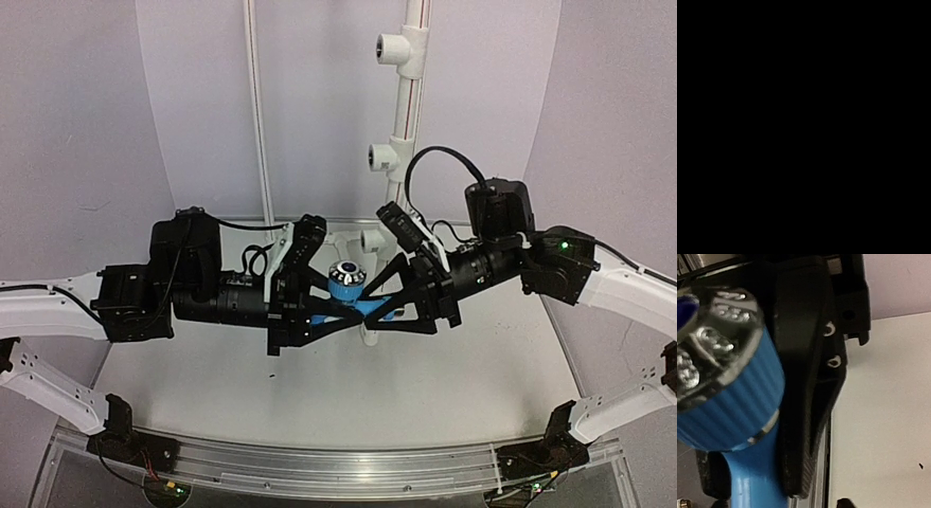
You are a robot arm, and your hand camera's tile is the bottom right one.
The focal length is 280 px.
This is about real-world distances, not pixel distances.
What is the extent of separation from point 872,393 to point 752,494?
492mm

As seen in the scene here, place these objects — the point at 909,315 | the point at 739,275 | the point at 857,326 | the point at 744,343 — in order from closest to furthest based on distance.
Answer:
the point at 744,343 < the point at 739,275 < the point at 857,326 < the point at 909,315

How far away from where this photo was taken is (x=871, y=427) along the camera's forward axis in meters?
0.493

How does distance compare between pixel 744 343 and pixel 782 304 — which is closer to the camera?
pixel 744 343

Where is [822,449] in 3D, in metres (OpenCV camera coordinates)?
(0.034, 0.122, 0.483)

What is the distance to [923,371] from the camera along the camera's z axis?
54.4 centimetres

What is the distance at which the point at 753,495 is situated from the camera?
0.079 meters

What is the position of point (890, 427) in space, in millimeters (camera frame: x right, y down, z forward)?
(158, 85, 481)

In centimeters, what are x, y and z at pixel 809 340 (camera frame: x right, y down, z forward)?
(0.2, -1.3, 8.8)

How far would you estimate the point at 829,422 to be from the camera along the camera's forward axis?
53.2 cm

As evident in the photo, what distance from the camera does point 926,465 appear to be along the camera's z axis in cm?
41.2

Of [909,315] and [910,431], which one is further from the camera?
[909,315]

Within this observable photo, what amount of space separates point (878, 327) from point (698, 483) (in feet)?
1.811

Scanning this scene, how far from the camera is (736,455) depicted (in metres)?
0.074

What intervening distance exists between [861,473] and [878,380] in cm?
20.9

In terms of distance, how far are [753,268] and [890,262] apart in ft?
2.051

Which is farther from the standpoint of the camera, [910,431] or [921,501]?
[910,431]

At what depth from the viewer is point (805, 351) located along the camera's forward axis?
0.086 meters

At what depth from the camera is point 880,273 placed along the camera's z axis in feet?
2.129

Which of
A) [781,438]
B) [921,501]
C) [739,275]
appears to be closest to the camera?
[781,438]

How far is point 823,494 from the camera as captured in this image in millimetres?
430

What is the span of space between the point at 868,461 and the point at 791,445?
405mm

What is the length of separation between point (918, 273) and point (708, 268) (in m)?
0.657
